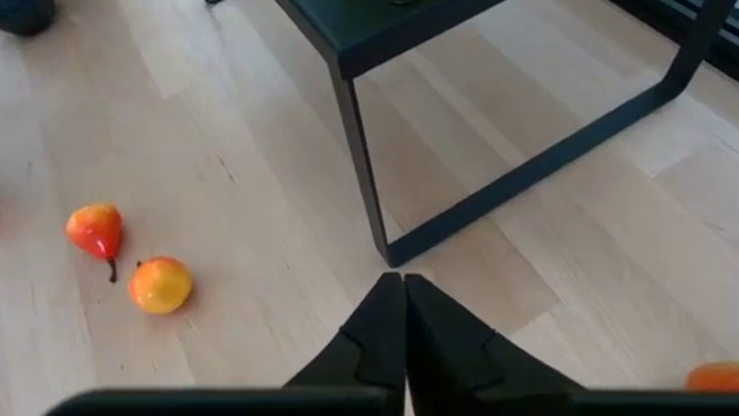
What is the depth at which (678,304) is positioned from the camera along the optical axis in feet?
0.77

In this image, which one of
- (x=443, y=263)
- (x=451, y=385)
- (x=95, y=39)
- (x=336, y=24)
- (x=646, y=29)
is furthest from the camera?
(x=95, y=39)

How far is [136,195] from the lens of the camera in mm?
312

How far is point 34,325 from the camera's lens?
268mm

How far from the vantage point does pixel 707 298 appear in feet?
0.77

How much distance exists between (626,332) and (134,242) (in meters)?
0.29

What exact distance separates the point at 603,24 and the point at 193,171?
1.039 feet

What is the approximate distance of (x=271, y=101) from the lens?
1.131 feet

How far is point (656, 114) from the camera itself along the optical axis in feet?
0.98

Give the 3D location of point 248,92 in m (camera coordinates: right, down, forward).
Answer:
(-0.092, -0.088, 0.352)

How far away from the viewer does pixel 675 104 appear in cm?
30.1

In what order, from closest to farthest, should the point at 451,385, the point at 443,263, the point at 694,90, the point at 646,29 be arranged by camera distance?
the point at 451,385, the point at 443,263, the point at 694,90, the point at 646,29

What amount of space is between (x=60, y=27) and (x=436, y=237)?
41.1 cm

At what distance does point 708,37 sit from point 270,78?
0.29 m

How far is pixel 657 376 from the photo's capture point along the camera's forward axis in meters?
0.22

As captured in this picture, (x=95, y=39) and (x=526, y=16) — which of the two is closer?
(x=526, y=16)

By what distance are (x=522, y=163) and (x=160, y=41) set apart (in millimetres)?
320

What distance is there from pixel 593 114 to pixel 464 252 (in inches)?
5.23

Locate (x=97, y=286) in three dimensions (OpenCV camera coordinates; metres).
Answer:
(-0.167, 0.048, 0.278)

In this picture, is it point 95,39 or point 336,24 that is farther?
point 95,39

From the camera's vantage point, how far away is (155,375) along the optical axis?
0.24 m

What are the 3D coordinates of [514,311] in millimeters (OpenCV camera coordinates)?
(76, 55, 242)
